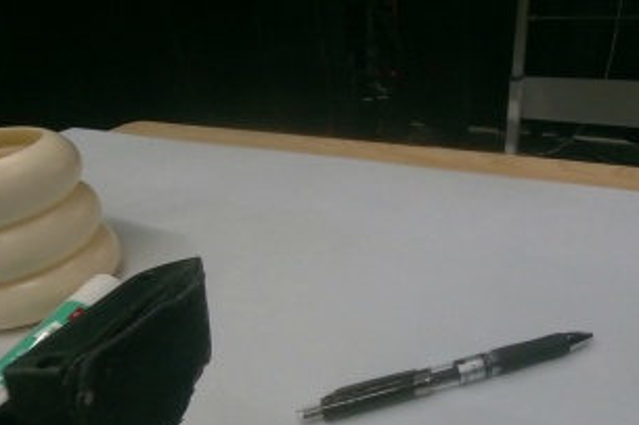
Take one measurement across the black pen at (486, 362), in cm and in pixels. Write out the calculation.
True span ≈ 14.8 cm
Edges: (298, 415), (591, 334)
Span in pixels = √((591 − 298)² + (415 − 334)²) = 304 px
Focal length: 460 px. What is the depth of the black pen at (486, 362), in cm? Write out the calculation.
Depth = focal length × true span ÷ span in pixels = 460 × 14.8 ÷ 304 = 22.4 cm
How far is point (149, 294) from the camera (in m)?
0.072
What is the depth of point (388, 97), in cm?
192.7
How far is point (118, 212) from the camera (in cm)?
39.9
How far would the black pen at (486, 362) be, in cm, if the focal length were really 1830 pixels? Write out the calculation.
Depth = focal length × true span ÷ span in pixels = 1830 × 14.8 ÷ 304 = 89.1 cm
